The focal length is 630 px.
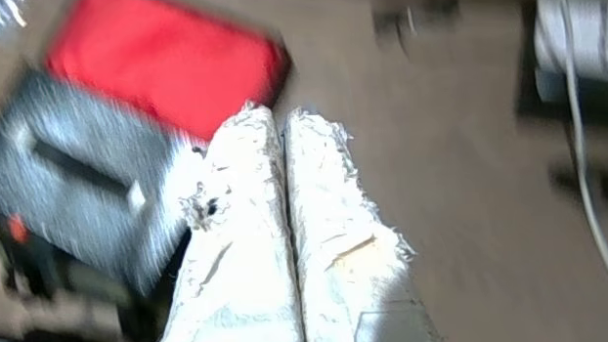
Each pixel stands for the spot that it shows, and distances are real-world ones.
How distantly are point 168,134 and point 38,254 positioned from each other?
0.688ft

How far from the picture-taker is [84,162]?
26.89 inches

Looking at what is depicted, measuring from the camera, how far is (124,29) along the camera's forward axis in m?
0.823

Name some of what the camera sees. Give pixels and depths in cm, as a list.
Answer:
- case (65, 185): 68.0 cm

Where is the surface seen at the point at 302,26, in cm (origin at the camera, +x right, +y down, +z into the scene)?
(-0.4, -19.7, 87.0)

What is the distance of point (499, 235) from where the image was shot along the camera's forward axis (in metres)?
0.801

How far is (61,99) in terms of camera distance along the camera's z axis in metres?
0.697

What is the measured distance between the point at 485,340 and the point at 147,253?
16.17 inches

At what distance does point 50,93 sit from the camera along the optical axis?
69.9 centimetres

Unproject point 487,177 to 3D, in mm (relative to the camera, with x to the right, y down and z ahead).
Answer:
(224, 8, 818)

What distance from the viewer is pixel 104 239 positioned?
26.34 inches

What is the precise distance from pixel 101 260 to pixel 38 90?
21.3 cm

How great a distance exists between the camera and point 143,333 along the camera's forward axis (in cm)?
75.2

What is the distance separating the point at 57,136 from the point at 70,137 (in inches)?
0.66

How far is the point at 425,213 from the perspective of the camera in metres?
0.811
